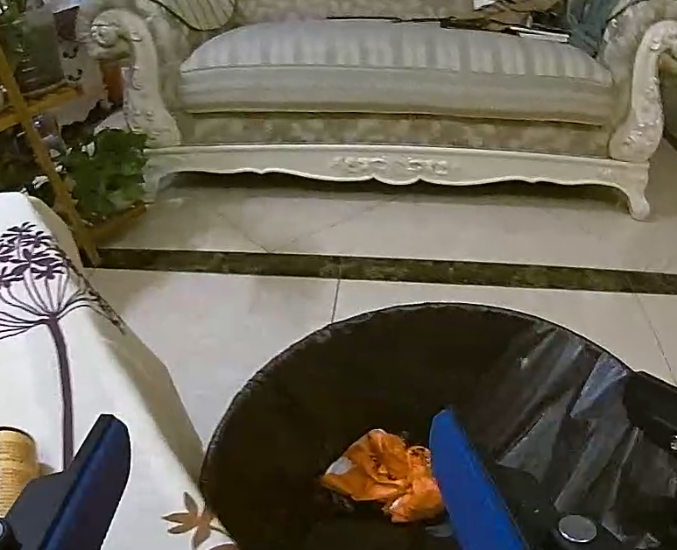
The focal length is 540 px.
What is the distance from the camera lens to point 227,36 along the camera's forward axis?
1.494 metres

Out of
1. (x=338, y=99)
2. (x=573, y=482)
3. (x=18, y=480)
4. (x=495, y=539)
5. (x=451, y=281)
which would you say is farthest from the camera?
(x=338, y=99)

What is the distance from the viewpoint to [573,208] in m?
1.591

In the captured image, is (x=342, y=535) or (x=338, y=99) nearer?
(x=342, y=535)

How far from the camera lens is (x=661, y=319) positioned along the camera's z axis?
46.05 inches

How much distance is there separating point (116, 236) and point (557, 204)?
53.75 inches

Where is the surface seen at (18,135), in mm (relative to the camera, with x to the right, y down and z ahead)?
(-796, -362, 1151)

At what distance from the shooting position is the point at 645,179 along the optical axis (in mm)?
1487

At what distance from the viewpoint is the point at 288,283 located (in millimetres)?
1316

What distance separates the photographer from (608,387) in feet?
0.999

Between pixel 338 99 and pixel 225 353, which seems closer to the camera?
pixel 225 353

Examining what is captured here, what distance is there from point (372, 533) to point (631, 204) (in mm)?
1579

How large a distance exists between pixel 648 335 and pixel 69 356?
1255mm

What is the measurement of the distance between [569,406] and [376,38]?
133.1 centimetres

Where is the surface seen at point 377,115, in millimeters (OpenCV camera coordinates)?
(114, -448, 1468)

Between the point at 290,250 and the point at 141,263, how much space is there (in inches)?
16.10

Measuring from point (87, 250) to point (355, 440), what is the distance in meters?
1.235

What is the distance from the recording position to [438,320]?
36.0cm

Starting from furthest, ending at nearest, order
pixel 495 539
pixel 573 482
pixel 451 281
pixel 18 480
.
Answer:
pixel 451 281
pixel 573 482
pixel 18 480
pixel 495 539

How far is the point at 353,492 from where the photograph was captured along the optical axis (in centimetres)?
34.1

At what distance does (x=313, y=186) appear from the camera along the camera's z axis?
5.558 feet

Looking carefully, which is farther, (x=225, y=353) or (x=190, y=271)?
(x=190, y=271)

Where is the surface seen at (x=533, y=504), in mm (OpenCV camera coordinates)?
(34, 39, 82)
